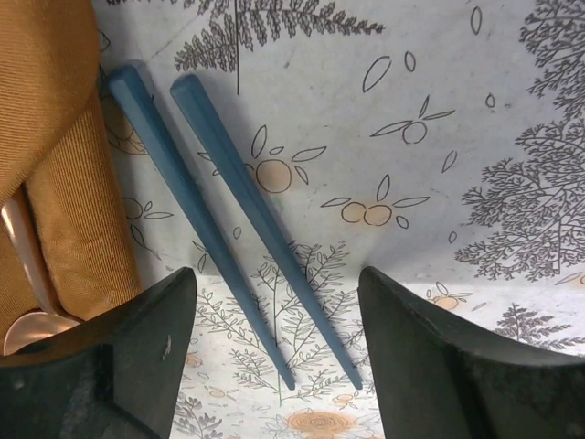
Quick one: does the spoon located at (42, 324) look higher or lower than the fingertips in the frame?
lower
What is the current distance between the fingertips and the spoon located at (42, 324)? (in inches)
4.1
